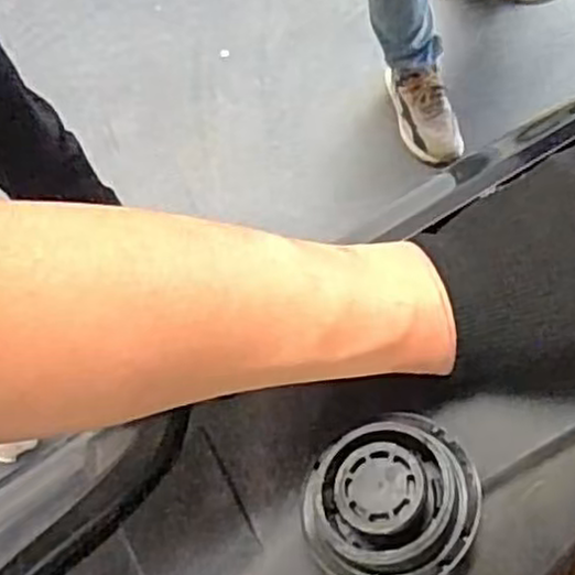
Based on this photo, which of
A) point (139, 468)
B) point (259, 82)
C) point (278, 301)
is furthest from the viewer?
point (259, 82)

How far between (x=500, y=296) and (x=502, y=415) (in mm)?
59

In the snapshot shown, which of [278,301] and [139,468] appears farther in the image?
[139,468]

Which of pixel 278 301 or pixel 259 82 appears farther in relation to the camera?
pixel 259 82

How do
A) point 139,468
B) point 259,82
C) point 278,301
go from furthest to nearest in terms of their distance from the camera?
1. point 259,82
2. point 139,468
3. point 278,301

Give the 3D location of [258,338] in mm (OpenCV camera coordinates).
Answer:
(-9, 18, 278)

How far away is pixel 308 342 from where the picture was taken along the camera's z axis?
0.29 metres

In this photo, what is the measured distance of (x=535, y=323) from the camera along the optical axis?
1.048ft

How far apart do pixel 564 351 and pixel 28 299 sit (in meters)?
0.20

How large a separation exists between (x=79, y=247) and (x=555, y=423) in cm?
21.2

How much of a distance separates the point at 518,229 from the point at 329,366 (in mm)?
102

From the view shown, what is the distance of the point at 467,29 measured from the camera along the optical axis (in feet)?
6.01

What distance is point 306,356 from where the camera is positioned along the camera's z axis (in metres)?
0.29

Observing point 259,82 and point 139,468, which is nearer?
point 139,468

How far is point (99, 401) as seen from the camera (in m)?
0.25

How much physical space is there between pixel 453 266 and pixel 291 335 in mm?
91

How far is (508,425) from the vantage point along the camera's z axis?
1.138ft

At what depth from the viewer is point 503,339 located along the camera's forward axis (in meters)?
0.33

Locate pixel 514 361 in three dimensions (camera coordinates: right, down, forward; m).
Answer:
(0.096, 0.031, 0.331)

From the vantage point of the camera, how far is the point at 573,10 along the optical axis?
70.41 inches

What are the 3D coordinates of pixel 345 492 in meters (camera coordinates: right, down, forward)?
(0.024, 0.081, 0.318)

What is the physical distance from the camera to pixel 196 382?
0.27 metres

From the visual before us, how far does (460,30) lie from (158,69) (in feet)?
2.21
